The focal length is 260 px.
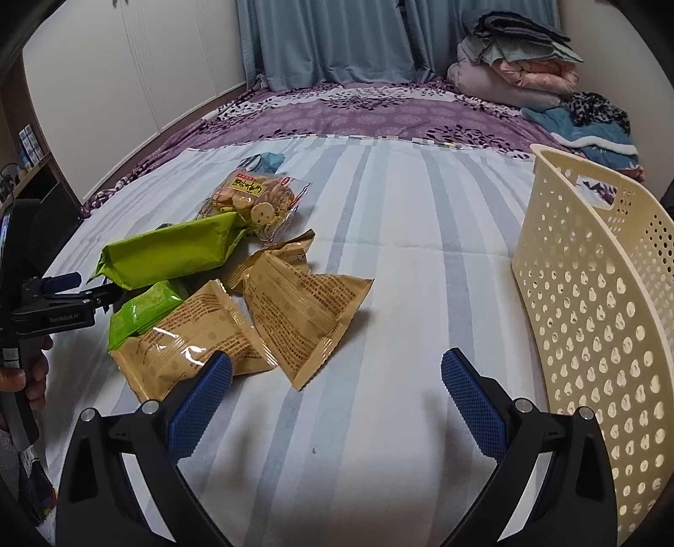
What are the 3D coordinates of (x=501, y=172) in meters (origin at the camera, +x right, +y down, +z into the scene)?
(0.258, -0.163, 0.320)

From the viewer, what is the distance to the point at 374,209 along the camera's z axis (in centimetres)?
25.7

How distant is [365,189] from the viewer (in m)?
0.289

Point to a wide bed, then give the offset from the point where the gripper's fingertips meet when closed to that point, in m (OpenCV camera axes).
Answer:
(379, 236), offset (0.038, -0.073, 0.098)

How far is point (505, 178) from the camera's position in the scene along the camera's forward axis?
0.303 metres

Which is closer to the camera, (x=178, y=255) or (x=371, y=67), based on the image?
(x=178, y=255)

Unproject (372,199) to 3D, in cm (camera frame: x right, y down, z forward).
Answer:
(3.9, -8.5, 27.2)

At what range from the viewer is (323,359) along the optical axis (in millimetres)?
152

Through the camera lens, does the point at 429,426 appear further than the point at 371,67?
No

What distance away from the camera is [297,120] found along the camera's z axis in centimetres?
74.9

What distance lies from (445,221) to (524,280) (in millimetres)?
100

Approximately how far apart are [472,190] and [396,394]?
25.8cm

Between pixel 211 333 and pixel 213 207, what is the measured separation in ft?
0.474

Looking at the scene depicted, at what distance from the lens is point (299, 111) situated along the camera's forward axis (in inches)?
32.49

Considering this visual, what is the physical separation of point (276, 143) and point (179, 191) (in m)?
0.320

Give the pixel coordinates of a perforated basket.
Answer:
(598,319)

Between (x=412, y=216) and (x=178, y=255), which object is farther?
(x=412, y=216)

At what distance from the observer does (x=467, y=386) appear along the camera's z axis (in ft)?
0.270

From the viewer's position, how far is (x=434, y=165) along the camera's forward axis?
12.98 inches
